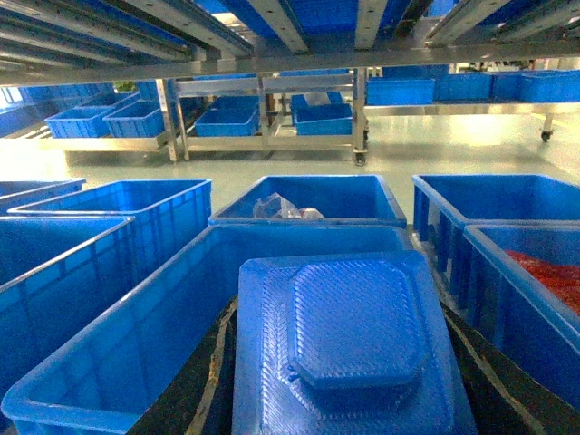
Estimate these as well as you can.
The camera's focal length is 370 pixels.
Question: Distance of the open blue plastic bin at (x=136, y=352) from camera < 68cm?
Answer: yep

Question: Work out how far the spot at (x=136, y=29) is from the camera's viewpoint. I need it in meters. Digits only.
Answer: 0.681

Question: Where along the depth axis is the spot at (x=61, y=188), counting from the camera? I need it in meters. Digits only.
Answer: 1.072

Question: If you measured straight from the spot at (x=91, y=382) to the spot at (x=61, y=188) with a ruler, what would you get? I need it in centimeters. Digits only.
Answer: 95.8

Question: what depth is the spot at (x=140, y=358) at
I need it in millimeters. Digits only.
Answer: 380

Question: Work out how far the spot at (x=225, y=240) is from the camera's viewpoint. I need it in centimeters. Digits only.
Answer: 62.3

